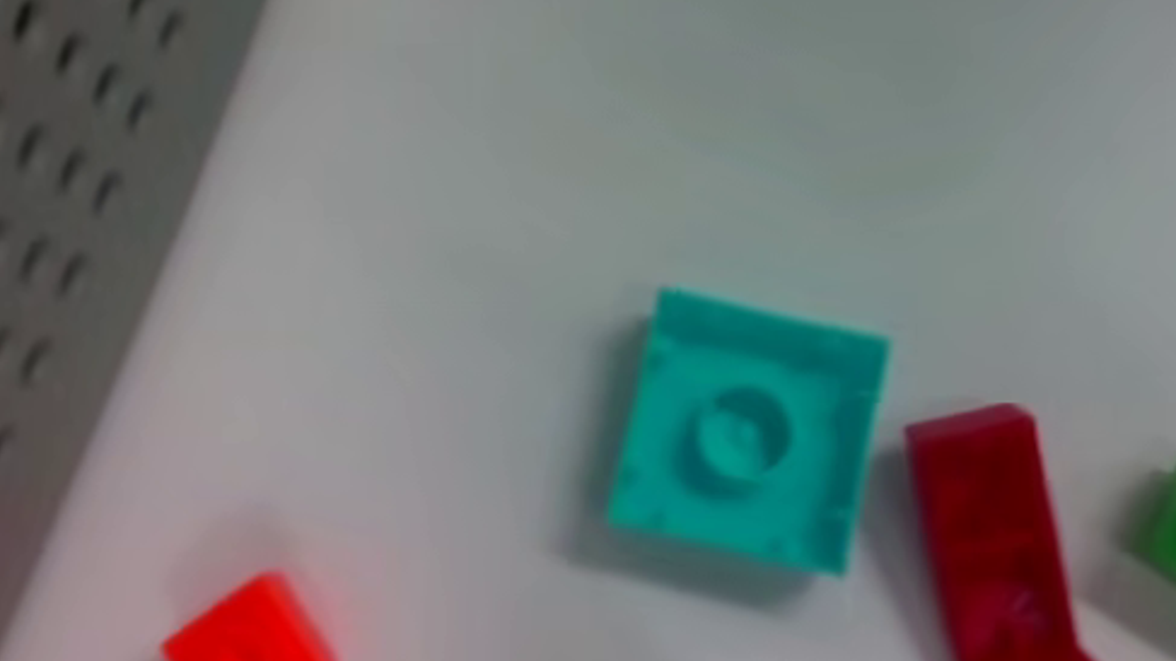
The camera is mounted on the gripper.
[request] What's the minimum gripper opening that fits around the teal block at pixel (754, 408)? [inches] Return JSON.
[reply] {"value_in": 1.2}
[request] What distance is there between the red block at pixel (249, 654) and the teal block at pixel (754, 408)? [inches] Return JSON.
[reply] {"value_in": 2.8}
